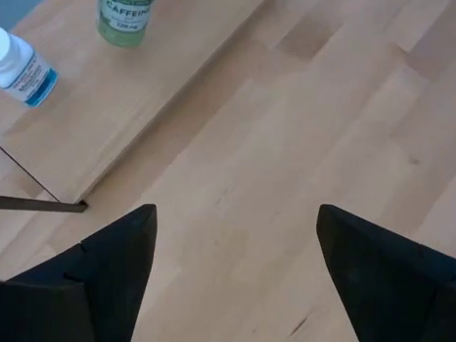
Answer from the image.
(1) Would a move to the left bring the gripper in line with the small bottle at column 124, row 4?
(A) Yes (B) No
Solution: (A) Yes
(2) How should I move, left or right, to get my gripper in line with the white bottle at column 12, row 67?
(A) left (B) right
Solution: (A) left
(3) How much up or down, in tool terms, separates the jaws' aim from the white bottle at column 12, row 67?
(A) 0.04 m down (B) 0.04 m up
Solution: (B) 0.04 m up
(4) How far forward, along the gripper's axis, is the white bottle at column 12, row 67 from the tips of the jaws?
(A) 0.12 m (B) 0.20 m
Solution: (B) 0.20 m
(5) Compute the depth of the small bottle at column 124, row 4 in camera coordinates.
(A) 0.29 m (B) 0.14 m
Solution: (A) 0.29 m
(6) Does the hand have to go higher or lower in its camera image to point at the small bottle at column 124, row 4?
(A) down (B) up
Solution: (B) up
